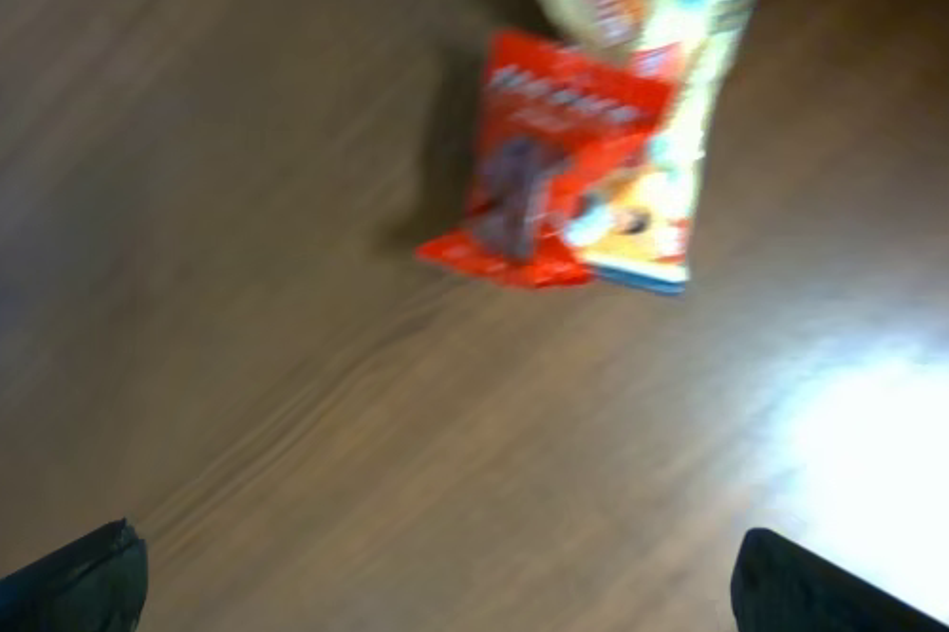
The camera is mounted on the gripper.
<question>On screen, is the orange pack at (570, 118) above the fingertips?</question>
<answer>yep</answer>
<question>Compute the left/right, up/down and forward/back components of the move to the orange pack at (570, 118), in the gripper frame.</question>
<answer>74 mm right, then 37 mm up, then 301 mm forward</answer>
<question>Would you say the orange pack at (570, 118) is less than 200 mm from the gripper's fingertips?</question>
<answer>nope</answer>
